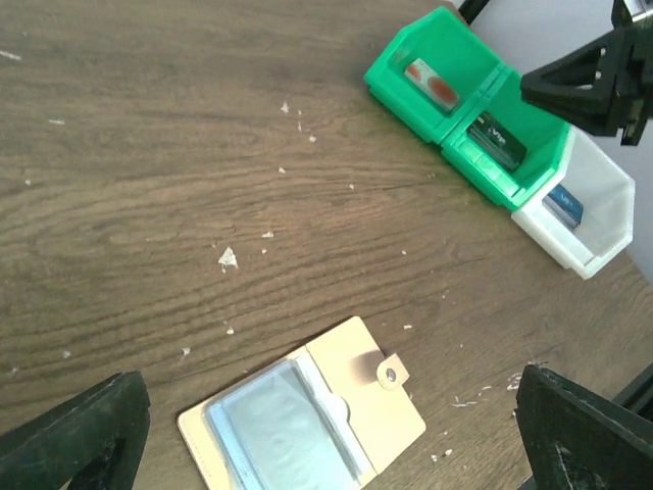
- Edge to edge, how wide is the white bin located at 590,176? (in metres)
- Probably around 0.119 m.
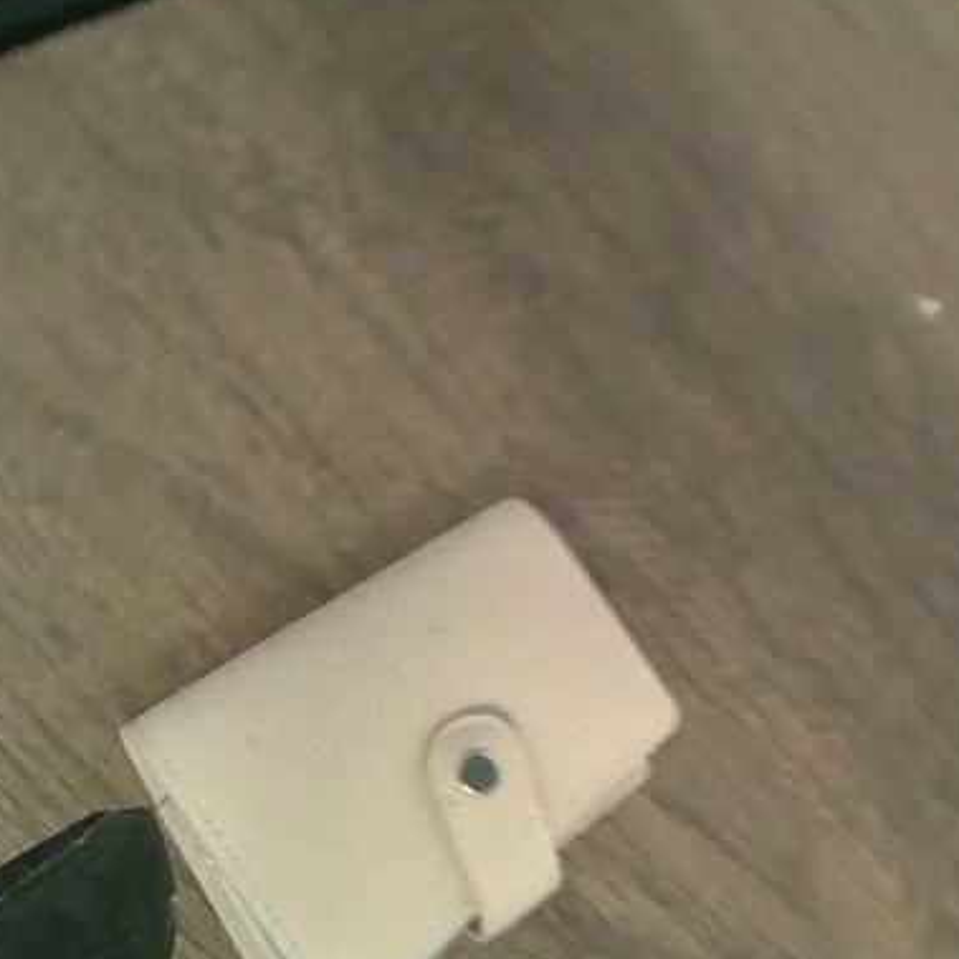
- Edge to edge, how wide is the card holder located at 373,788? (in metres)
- Probably around 0.110 m.
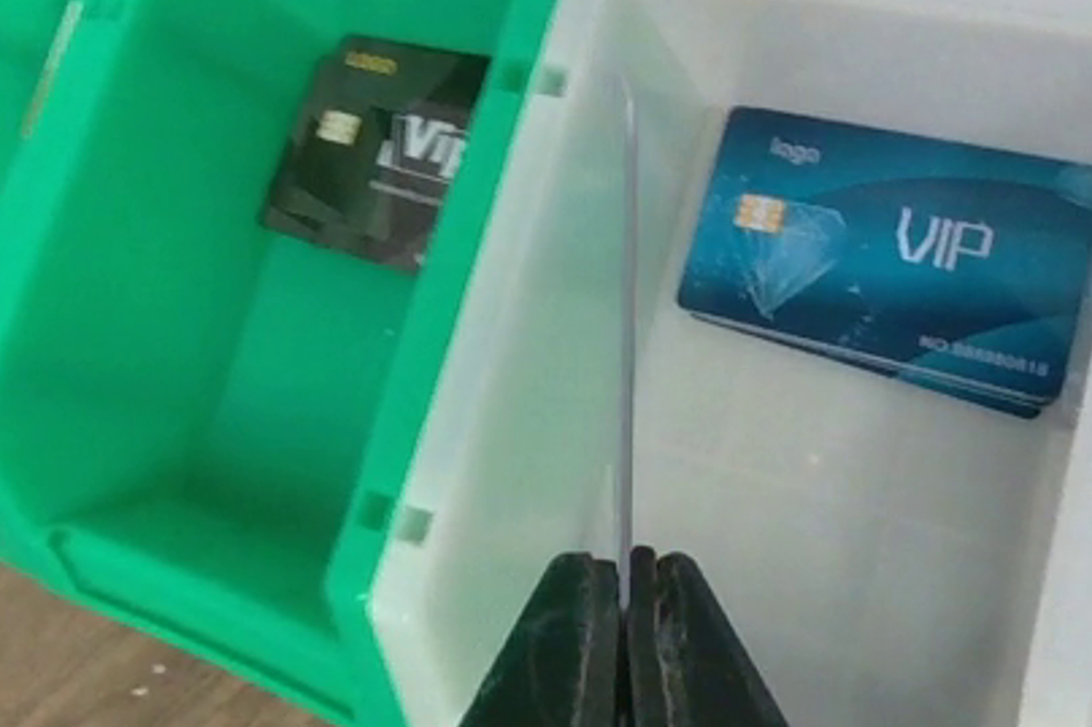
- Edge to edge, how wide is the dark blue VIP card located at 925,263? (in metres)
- Probably around 0.055 m.
